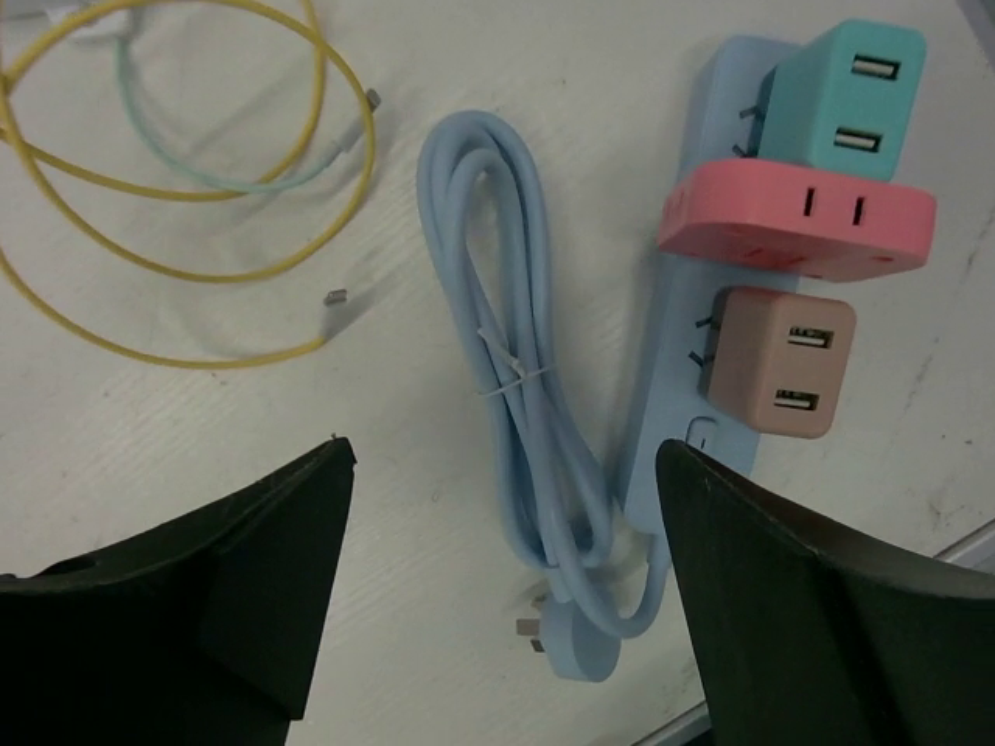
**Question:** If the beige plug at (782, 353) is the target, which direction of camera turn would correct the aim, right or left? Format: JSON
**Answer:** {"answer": "right"}

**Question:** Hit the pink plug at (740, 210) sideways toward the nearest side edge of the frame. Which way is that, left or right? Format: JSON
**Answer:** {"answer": "right"}

